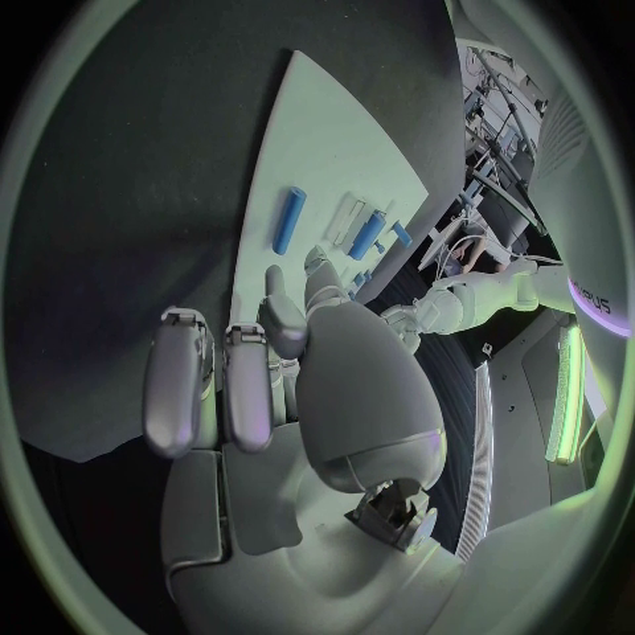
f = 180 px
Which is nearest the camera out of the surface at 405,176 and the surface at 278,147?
The surface at 278,147
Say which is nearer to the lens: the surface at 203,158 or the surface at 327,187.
The surface at 203,158
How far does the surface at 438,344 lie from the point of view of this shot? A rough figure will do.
1817 mm
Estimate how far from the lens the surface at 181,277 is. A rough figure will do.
119 mm
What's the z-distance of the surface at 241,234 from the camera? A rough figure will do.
131 mm
